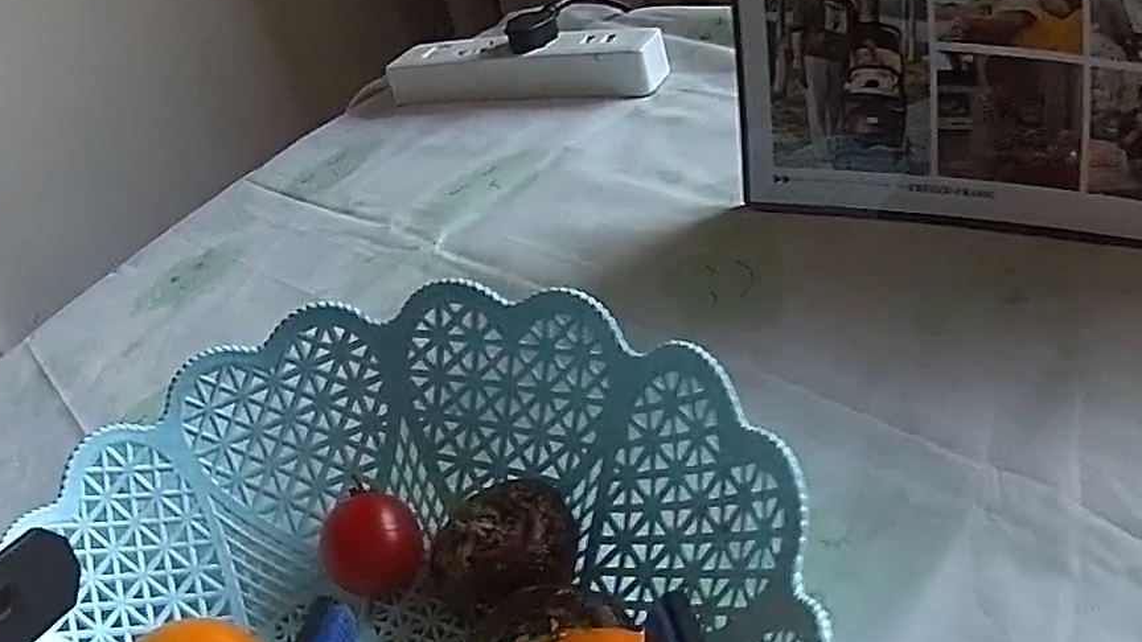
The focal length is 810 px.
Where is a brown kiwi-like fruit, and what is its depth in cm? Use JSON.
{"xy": [510, 535], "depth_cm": 20.0}
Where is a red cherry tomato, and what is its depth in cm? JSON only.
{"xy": [372, 547], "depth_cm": 21.8}
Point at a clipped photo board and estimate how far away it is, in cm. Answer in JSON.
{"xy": [981, 52], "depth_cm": 25.2}
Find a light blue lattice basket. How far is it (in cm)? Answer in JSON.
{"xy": [194, 511], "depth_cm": 24.0}
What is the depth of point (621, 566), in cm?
20.2
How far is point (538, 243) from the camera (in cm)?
35.0
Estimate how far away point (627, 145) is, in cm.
39.8
